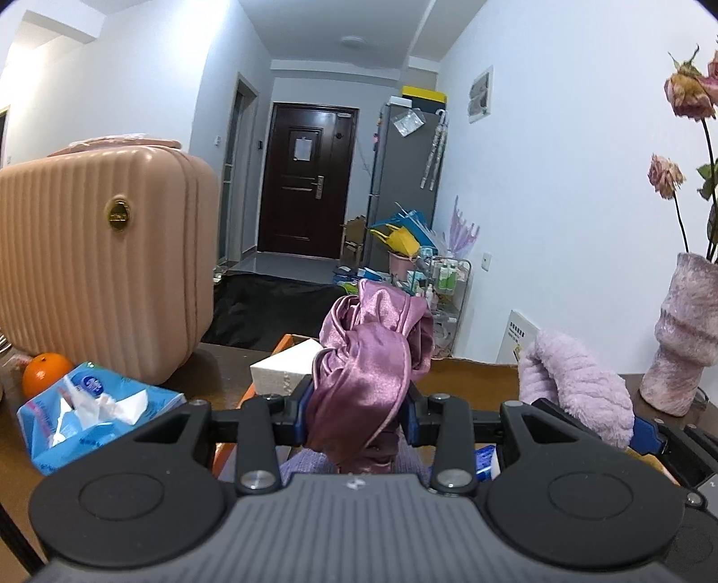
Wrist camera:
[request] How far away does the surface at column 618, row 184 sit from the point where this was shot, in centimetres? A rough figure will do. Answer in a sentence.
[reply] The surface at column 618, row 184 appears at a camera distance of 71 cm.
